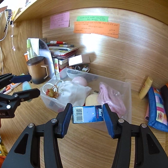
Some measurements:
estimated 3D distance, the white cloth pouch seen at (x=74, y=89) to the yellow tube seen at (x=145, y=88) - 27.7 cm
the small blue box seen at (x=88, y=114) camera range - 11.1 cm
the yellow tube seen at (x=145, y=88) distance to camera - 25.0 cm
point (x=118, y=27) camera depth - 23.0 cm
